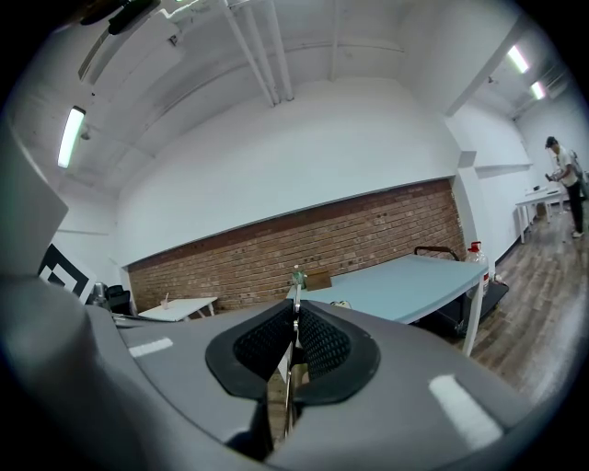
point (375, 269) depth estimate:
3.4 feet
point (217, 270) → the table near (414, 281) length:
5.7 feet
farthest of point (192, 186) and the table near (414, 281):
point (192, 186)
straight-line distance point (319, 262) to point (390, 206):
2.9 feet
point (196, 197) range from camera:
4.4 feet
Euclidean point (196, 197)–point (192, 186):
0.6 feet
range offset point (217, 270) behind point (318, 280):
1.3 feet
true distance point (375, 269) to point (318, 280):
1.6 feet
